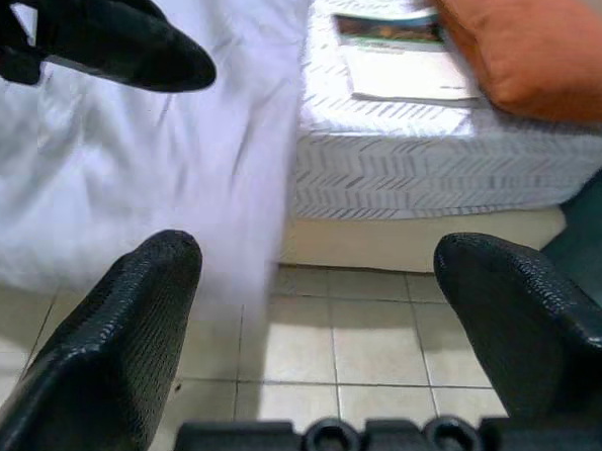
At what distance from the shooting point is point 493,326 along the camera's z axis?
0.267ft

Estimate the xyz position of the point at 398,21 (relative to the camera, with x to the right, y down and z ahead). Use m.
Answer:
(0.181, -0.381, 0.765)

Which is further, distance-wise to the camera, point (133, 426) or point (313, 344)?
point (313, 344)

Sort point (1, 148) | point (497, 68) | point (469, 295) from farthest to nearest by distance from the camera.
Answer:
1. point (497, 68)
2. point (1, 148)
3. point (469, 295)

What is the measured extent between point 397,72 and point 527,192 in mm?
301

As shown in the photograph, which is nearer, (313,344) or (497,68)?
(497,68)

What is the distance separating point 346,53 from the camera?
0.664 metres

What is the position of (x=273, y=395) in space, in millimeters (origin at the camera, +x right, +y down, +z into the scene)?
(-51, 315, 763)

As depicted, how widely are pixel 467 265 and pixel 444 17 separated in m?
0.750

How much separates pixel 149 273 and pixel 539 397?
0.229ft

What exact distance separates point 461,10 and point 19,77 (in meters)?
0.686

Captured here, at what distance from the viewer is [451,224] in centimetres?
73.7

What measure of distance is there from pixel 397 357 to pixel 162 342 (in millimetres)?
824

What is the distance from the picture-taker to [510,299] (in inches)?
2.96

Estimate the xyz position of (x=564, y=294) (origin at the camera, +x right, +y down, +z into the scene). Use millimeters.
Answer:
(43, 11, 67)

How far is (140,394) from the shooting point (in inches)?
2.67

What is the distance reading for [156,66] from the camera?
171 mm

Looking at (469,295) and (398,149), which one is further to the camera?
(398,149)

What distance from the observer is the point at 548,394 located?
0.066 m

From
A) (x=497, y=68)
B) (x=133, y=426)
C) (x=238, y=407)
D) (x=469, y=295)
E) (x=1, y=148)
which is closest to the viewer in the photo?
(x=133, y=426)

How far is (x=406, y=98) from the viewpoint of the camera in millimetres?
607

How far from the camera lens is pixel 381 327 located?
86.5 centimetres
